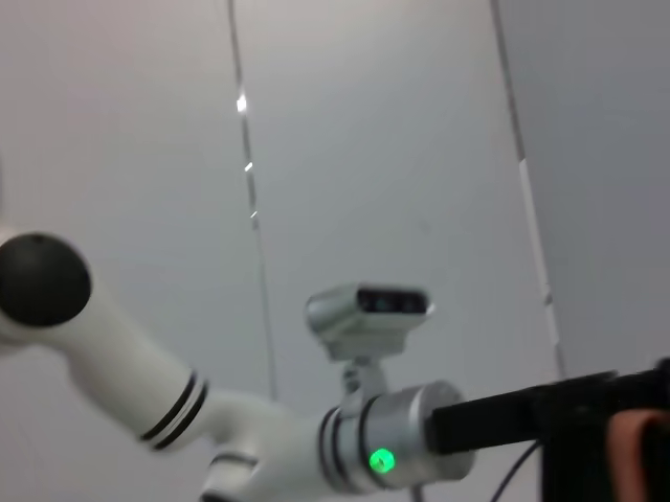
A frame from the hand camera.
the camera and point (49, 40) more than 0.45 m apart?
Yes.

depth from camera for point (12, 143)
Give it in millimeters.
798 mm.

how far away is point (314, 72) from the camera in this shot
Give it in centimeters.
91.7 cm.

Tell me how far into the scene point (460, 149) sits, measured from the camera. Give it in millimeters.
945 mm.

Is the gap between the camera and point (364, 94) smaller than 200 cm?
Yes.

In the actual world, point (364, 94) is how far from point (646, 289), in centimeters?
46.0 cm.

